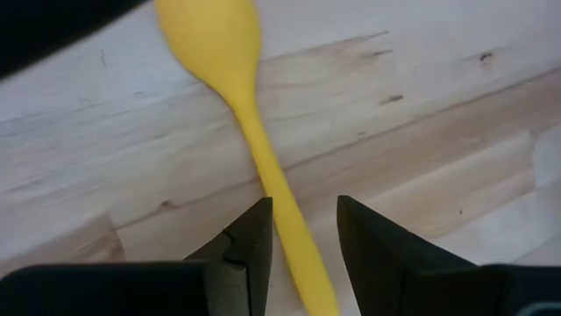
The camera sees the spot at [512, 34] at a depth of 7 inches.
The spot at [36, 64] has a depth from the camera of 4 inches.
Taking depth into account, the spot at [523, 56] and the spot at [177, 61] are 9 inches apart.
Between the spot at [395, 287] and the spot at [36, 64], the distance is 6 inches.
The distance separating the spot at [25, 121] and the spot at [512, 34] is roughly 11 inches.
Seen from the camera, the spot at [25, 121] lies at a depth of 4 inches.
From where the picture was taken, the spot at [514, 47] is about 7 inches away.
